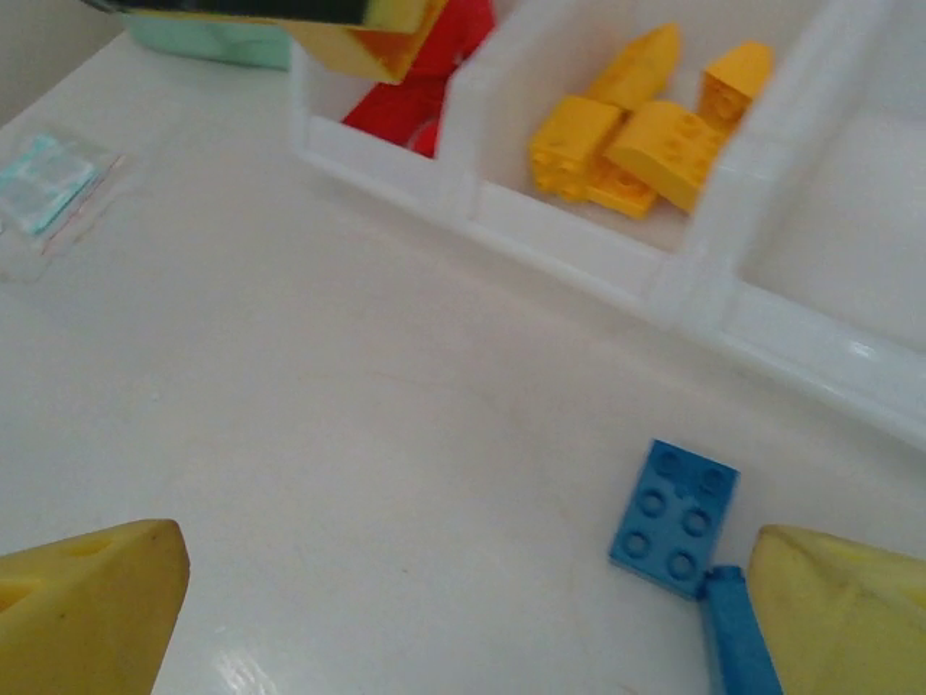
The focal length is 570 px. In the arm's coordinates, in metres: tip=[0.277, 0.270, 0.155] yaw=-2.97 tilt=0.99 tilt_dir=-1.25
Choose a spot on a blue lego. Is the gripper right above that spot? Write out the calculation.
Blue lego: pixel (738, 655)
Going straight down, the gripper lands at: (549, 612)
Offset right in the image ≈ 0.058 m
Offset up in the image ≈ -0.014 m
Image right, in the arm's axes = (cos(yaw), sin(yaw)) = (cos(-2.97), sin(-2.97)) = (-0.985, -0.171)
Image up, in the arm's axes = (-sin(yaw), cos(yaw)) = (0.171, -0.985)
Move = offset right × image right + offset up × image up = 0.058 × (-0.985, -0.171) + (-0.014) × (0.171, -0.985) = (-0.060, 0.004) m
Goal = tip + move = (0.277, 0.270) + (-0.060, 0.004) = (0.217, 0.274) m
Distance to move = √((-0.060)² + 0.004²) = 0.060 m
Lined up (within 0.02 m)? 0.060 ≥ 0.02, so no
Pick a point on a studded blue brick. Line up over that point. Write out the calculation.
Studded blue brick: pixel (676, 510)
Going straight down, the gripper lands at: (549, 612)
Offset right in the image ≈ 0.049 m
Offset up in the image ≈ 0.032 m
Image right, in the arm's axes = (cos(yaw), sin(yaw)) = (cos(-2.97), sin(-2.97)) = (-0.985, -0.171)
Image up, in the arm's axes = (-sin(yaw), cos(yaw)) = (0.171, -0.985)
Move = offset right × image right + offset up × image up = 0.049 × (-0.985, -0.171) + 0.032 × (0.171, -0.985) = (-0.043, -0.040) m
Goal = tip + move = (0.277, 0.270) + (-0.043, -0.040) = (0.234, 0.230) m
Distance to move = √((-0.043)² + (-0.040)²) = 0.059 m
Already lined up (within 0.02 m)? 0.059 ≥ 0.02, so no
